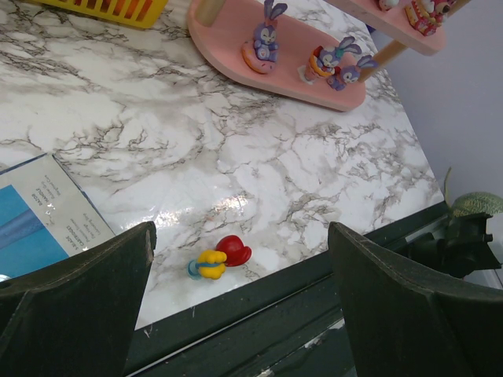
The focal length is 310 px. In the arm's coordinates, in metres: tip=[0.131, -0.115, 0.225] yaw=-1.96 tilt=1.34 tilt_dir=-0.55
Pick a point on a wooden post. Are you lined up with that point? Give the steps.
Wooden post: pixel (205, 17)
Where the gripper would land if lowered straight down: (135, 282)
Error right in the picture ~ 0.033 m
Error up in the picture ~ 0.366 m
Picture right, in the arm's axes = (cos(yaw), sin(yaw)) = (cos(-1.96), sin(-1.96)) = (-0.379, -0.925)
Picture up, in the arm's axes = (-sin(yaw), cos(yaw)) = (0.925, -0.379)
Move = error right * picture right + error up * picture up = 0.033 * (-0.379, -0.925) + 0.366 * (0.925, -0.379) = (0.326, -0.169) m
New position = tip + move = (0.131, -0.115) + (0.326, -0.169) = (0.457, -0.284) m
Distance to move = sqrt(0.326**2 + (-0.169)**2) = 0.367 m
Lined up (within 0.02 m)? 0.367 >= 0.02, so no
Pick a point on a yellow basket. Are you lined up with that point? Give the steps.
Yellow basket: pixel (140, 13)
Where the gripper would land if lowered straight down: (135, 282)
Error right in the picture ~ -0.051 m
Error up in the picture ~ 0.323 m
Picture right, in the arm's axes = (cos(yaw), sin(yaw)) = (cos(-1.96), sin(-1.96)) = (-0.379, -0.925)
Picture up, in the arm's axes = (-sin(yaw), cos(yaw)) = (0.925, -0.379)
Move = error right * picture right + error up * picture up = -0.051 * (-0.379, -0.925) + 0.323 * (0.925, -0.379) = (0.318, -0.075) m
New position = tip + move = (0.131, -0.115) + (0.318, -0.075) = (0.449, -0.190) m
Distance to move = sqrt(0.318**2 + (-0.075)**2) = 0.327 m
Lined up (within 0.02 m)? 0.327 >= 0.02, so no
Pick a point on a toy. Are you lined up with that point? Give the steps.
Toy: pixel (261, 54)
Where the gripper would land if lowered straight down: (135, 282)
Error right in the picture ~ 0.120 m
Error up in the picture ~ 0.330 m
Picture right, in the arm's axes = (cos(yaw), sin(yaw)) = (cos(-1.96), sin(-1.96)) = (-0.379, -0.925)
Picture up, in the arm's axes = (-sin(yaw), cos(yaw)) = (0.925, -0.379)
Move = error right * picture right + error up * picture up = 0.120 * (-0.379, -0.925) + 0.330 * (0.925, -0.379) = (0.260, -0.236) m
New position = tip + move = (0.131, -0.115) + (0.260, -0.236) = (0.391, -0.351) m
Distance to move = sqrt(0.260**2 + (-0.236)**2) = 0.351 m
Lined up (within 0.02 m)? 0.351 >= 0.02, so no
